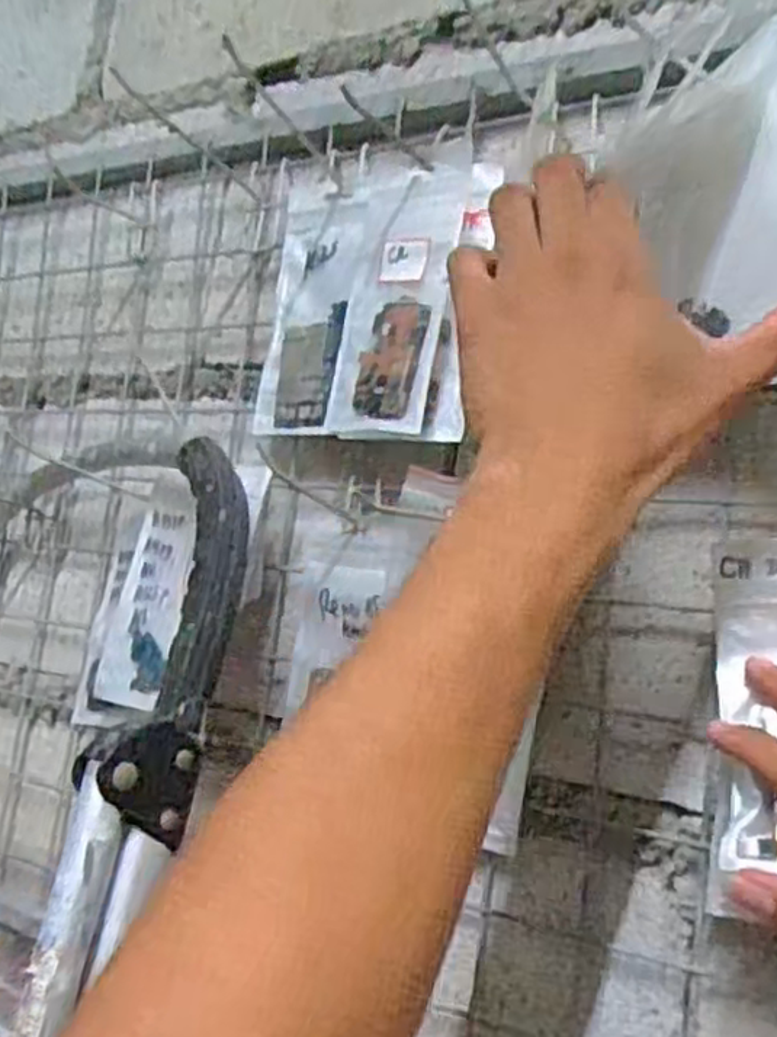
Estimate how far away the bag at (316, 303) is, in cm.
60.0
